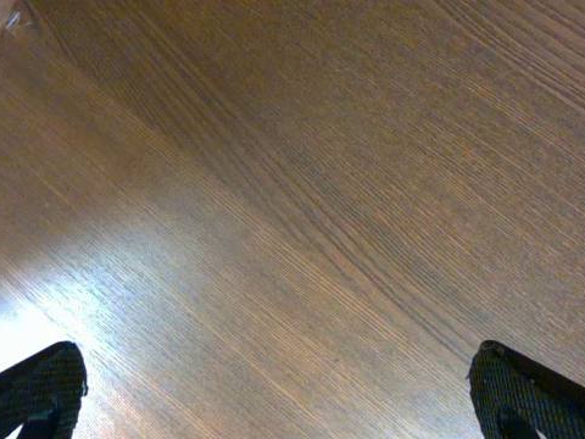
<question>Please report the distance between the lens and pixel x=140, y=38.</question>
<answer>About 11.4 inches.</answer>
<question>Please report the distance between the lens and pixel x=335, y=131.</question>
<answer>About 10.5 inches.</answer>
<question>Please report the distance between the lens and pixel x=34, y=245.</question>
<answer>About 13.2 inches.</answer>
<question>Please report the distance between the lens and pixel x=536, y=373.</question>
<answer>About 3.0 inches.</answer>
